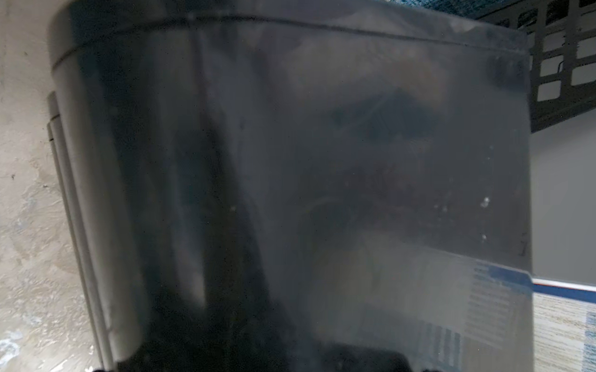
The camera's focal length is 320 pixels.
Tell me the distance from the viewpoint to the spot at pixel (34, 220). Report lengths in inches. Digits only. 6.6
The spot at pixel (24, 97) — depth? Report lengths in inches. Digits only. 6.6
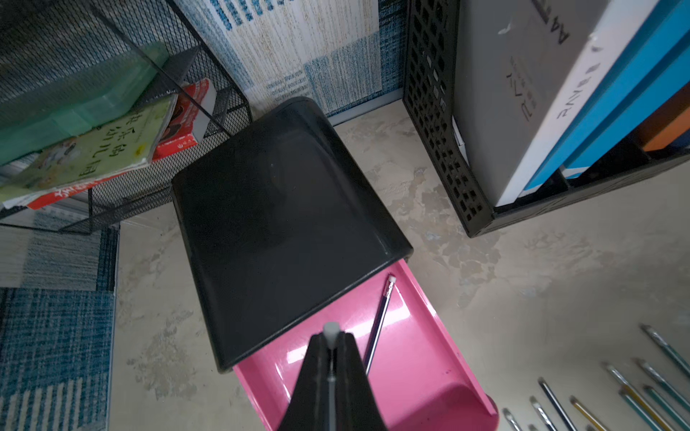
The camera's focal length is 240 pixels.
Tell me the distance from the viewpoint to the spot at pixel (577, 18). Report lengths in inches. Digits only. 3.9
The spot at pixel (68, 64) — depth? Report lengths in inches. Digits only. 11.3
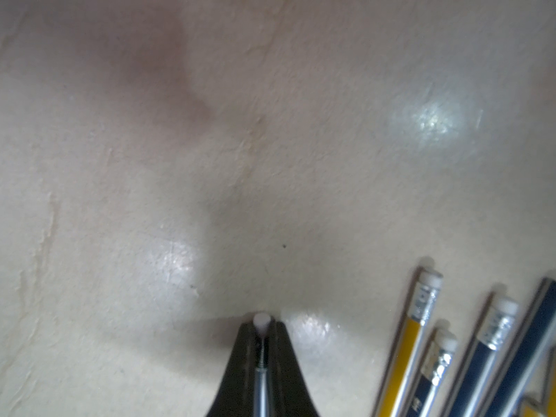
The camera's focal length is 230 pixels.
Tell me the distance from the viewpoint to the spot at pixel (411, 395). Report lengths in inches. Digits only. 4.0
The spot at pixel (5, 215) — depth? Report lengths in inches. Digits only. 2.9
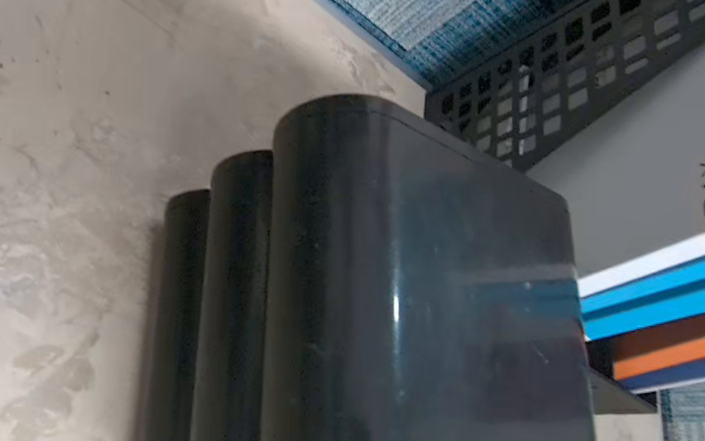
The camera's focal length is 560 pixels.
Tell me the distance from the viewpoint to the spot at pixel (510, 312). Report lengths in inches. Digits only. 11.1
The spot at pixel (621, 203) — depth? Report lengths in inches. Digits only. 16.7
